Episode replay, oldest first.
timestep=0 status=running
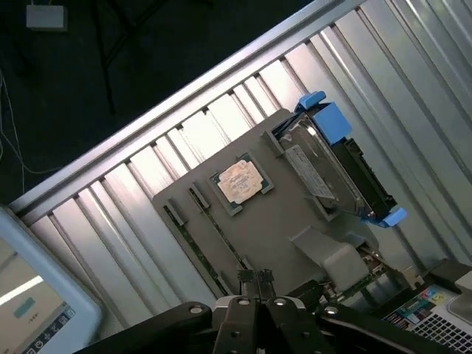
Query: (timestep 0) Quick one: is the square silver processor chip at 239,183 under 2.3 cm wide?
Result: No
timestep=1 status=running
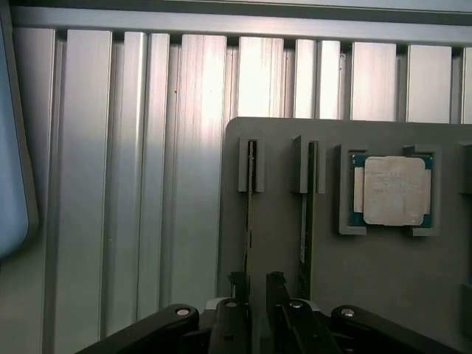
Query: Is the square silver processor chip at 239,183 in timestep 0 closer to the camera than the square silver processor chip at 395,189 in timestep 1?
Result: No
